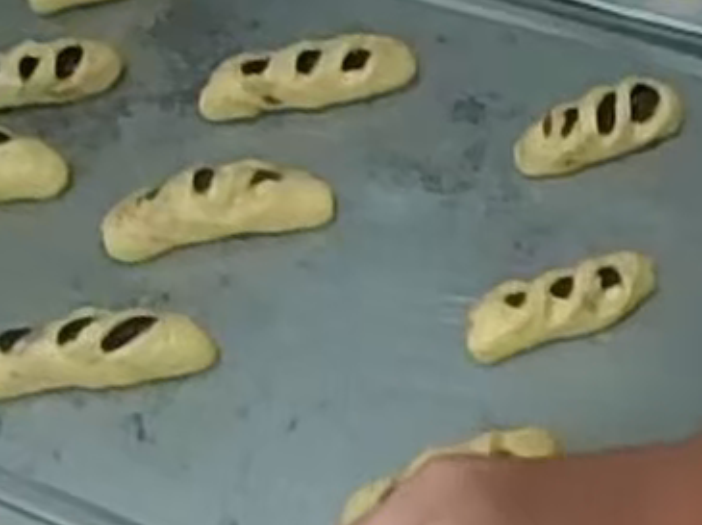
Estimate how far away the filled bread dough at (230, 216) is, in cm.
64.4
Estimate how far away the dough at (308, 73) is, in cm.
69.4
